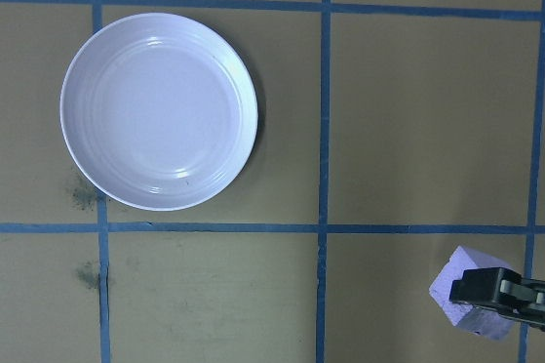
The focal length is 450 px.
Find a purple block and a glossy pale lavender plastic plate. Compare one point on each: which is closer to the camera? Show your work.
Purple block: at (480, 321), depth ≈ 42.6 cm
Glossy pale lavender plastic plate: at (159, 106), depth ≈ 47.9 cm
Depths: 42.6 < 47.9
Closer: purple block
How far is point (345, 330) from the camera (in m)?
0.517
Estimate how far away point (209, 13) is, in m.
0.475
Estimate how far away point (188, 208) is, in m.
0.494
